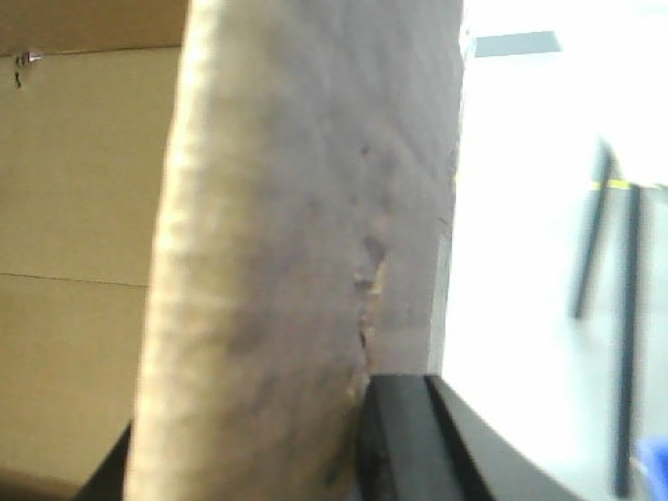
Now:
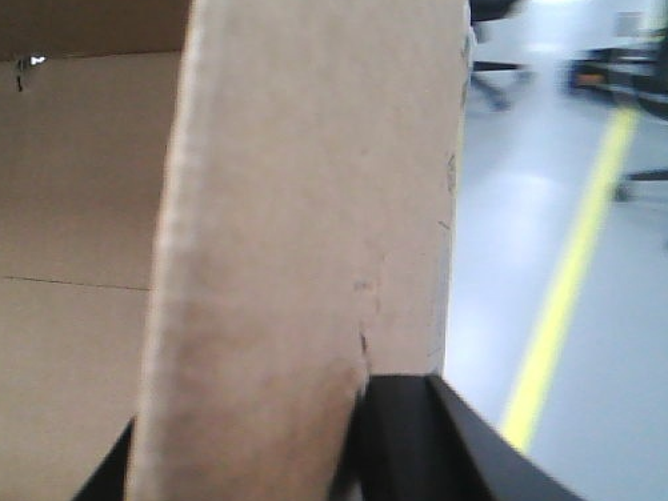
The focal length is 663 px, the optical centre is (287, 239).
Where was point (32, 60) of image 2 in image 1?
[30, 56]
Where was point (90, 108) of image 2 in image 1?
[89, 106]
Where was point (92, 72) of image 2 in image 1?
[92, 70]
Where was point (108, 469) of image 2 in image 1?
on the gripper
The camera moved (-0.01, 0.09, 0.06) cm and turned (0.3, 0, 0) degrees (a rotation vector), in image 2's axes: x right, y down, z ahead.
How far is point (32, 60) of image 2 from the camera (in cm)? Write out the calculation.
In image 1: (30, 56)
Lens distortion: small
Without the rotation = (30, 56) rotated by (-0.3, 0, 0) degrees = (30, 60)
Parallax in x = 30 - 32 = -2 px, too small to triangulate
Depth by eye ~ 38.2 cm
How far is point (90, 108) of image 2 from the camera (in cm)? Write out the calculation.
In image 1: (89, 106)
Lens distortion: small
Without the rotation = (89, 106) rotated by (-0.3, 0, 0) degrees = (89, 110)
Parallax in y = 110 - 108 = 2 px, too small to triangulate
Depth by eye ~ 36.7 cm
